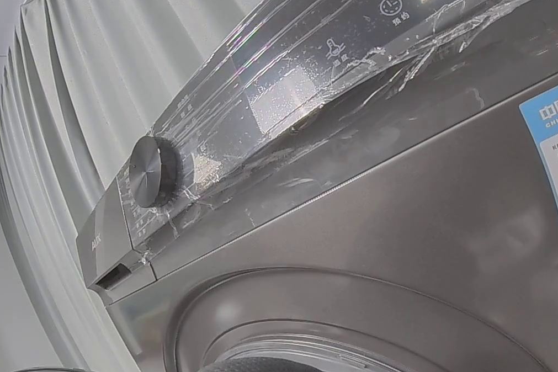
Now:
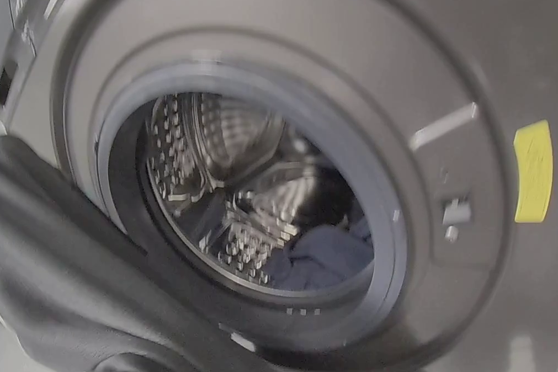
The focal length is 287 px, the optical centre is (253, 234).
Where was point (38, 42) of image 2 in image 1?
[160, 272]
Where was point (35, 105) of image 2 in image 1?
[145, 310]
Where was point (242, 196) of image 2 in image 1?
hidden
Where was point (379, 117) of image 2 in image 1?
out of view
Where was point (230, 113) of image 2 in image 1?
hidden
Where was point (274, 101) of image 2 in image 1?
out of view
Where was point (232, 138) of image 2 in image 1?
hidden
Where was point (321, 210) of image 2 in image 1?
out of view
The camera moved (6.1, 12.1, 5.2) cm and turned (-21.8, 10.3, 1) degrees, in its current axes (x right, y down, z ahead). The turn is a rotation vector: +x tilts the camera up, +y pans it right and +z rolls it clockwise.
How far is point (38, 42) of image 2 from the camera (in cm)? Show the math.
In image 1: (160, 272)
Lens distortion: too large to triangulate
Estimated depth ~ 20.4 cm
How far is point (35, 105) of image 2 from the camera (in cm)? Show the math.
In image 1: (145, 310)
Lens distortion: too large to triangulate
Estimated depth ~ 26.8 cm
